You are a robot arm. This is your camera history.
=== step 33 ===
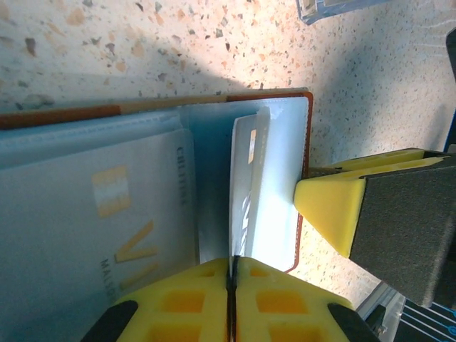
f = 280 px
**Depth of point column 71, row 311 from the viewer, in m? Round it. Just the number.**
0.07

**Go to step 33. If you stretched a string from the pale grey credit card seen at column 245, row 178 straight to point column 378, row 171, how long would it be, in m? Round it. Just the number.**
0.06

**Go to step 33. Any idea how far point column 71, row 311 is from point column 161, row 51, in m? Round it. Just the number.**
0.08

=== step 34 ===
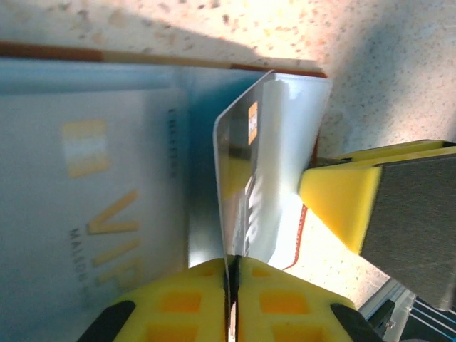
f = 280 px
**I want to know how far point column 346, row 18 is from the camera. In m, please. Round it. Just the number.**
0.13

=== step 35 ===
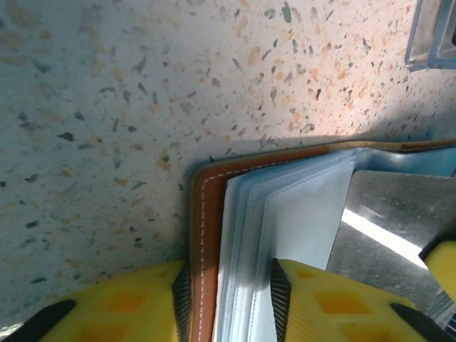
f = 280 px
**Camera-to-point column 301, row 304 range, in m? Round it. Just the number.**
0.06

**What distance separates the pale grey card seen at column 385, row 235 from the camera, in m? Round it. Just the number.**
0.12

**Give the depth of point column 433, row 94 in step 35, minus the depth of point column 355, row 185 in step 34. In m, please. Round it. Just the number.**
0.03

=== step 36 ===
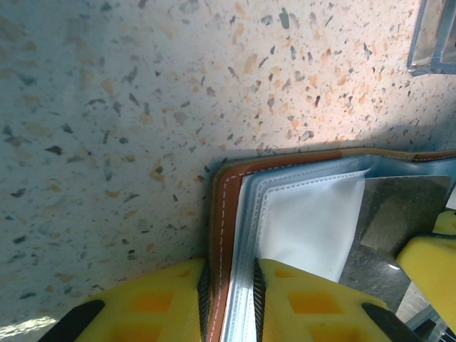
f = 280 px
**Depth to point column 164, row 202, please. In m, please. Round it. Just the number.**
0.08

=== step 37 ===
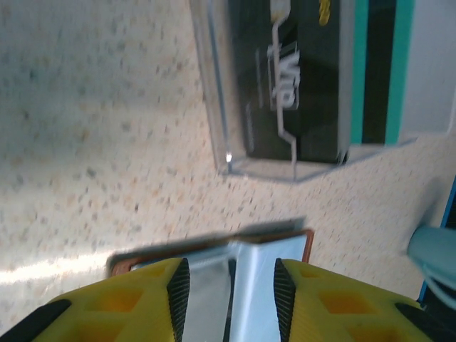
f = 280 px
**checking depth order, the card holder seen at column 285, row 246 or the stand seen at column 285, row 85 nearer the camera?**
stand

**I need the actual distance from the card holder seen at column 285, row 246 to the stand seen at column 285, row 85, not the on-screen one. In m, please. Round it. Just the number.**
0.12

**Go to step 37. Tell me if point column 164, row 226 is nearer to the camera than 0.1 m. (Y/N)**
N

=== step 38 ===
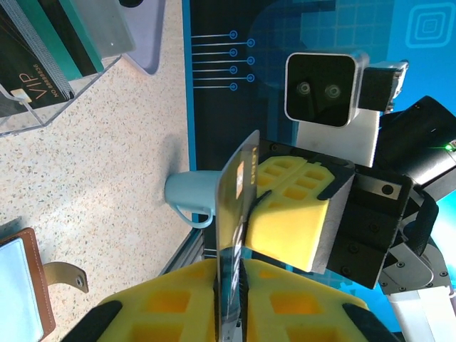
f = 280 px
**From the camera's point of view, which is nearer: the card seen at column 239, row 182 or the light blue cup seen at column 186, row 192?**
card

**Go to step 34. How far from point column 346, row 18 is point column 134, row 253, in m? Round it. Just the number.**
0.13

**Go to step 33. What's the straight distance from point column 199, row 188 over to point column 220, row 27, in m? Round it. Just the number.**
0.06

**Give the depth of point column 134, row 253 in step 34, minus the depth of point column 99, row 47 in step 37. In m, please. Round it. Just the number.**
-0.03

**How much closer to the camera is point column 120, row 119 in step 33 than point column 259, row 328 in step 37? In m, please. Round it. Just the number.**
0.14

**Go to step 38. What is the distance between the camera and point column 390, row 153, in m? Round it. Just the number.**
0.22

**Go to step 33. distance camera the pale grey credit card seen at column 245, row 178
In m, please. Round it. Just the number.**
0.10

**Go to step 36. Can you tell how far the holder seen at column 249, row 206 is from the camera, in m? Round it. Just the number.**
0.08

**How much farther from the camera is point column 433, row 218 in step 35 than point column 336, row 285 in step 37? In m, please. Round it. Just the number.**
0.05

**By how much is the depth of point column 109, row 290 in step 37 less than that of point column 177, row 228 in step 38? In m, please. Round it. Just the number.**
0.51

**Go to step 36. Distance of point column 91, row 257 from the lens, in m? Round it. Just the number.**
0.07

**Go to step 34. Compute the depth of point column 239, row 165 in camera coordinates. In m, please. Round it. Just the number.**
0.09

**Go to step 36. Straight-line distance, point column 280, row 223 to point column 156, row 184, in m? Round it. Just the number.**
0.04

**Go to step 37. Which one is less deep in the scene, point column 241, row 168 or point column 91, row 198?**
point column 91, row 198

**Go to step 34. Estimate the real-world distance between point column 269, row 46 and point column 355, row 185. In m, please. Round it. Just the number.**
0.06

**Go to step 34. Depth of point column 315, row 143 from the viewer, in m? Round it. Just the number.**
0.14

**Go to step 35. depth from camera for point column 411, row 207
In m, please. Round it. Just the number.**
0.12

